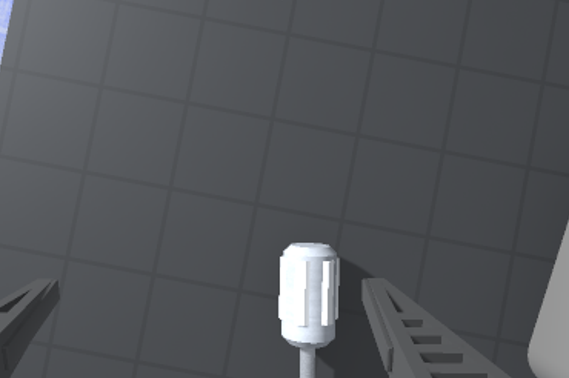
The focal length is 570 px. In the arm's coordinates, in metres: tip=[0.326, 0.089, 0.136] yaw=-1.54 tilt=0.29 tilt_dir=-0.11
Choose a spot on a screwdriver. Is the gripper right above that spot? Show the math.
Screwdriver: at (308, 309)
Going straight down, the gripper lands at: (219, 252)
Error right in the picture ~ 0.036 m
Error up in the picture ~ -0.019 m
Picture right, in the arm's axes = (cos(yaw), sin(yaw)) = (cos(-1.54), sin(-1.54)) = (0.031, -1.000)
Picture up, in the arm's axes = (-sin(yaw), cos(yaw)) = (1.000, 0.031)
Move = error right * picture right + error up * picture up = 0.036 * (0.031, -1.000) + (-0.019) * (1.000, 0.031) = (-0.018, -0.037) m
New position = tip + move = (0.326, 0.089) + (-0.018, -0.037) = (0.308, 0.052) m
Distance to move = sqrt((-0.018)**2 + (-0.037)**2) = 0.041 m
Lined up (within 0.02 m)? 0.041 >= 0.02, so no
